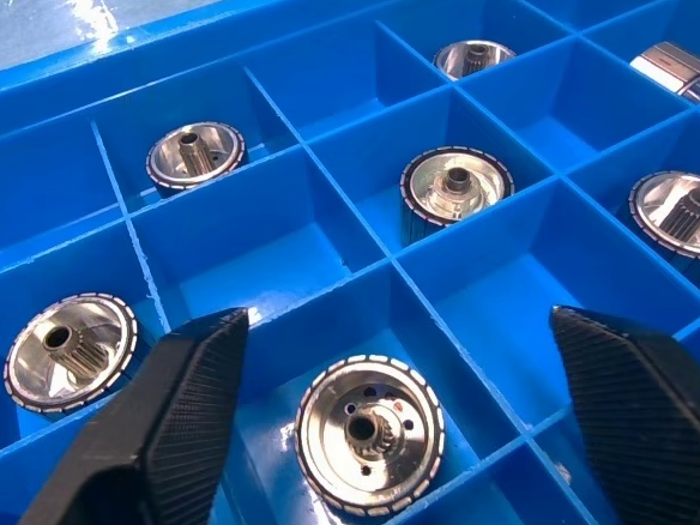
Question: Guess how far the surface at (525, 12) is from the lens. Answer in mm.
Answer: The distance between the lens and the surface at (525, 12) is 194 millimeters.

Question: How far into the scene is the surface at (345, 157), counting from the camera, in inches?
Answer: The distance from the camera to the surface at (345, 157) is 6.6 inches.

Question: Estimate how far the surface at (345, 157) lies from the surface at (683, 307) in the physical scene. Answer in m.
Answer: The segment joining the surface at (683, 307) and the surface at (345, 157) has a length of 0.111 meters.

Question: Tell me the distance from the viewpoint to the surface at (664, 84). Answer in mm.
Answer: Along the camera's viewing axis, the surface at (664, 84) is 168 millimeters out.

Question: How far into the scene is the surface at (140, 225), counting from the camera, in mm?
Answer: Seen from the camera, the surface at (140, 225) lies at a depth of 145 millimeters.

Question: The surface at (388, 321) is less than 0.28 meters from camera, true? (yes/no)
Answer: yes

